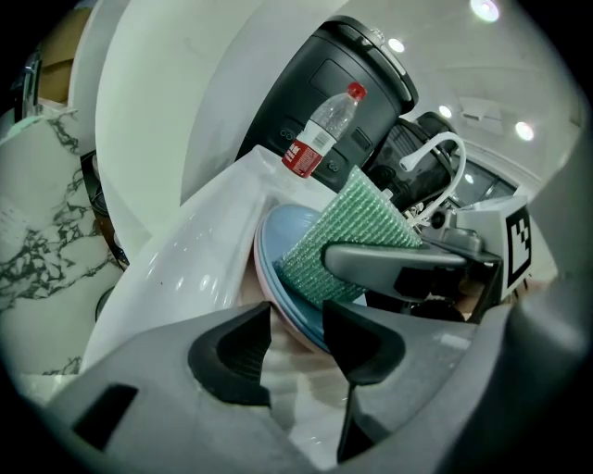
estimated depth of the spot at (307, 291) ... 4.7 in
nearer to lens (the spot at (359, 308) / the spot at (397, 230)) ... the spot at (359, 308)
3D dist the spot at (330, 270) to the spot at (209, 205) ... 4.8 in
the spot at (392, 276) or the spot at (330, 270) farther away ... the spot at (330, 270)
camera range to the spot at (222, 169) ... 11.2 in
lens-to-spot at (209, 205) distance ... 4.7 in
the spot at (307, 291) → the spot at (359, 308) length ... 2.2 in
